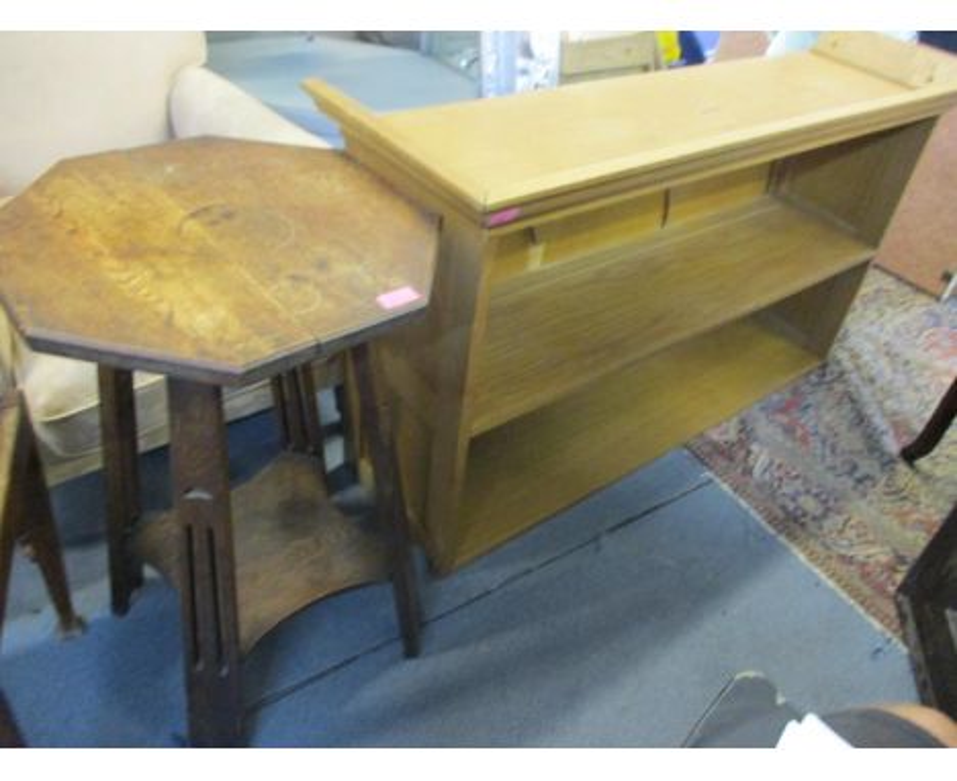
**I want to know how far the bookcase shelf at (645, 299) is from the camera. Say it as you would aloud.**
Two hundred twenty-nine centimetres.

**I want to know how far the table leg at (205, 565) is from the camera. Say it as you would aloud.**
One hundred sixty-seven centimetres.

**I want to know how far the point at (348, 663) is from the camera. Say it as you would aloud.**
Two hundred six centimetres.

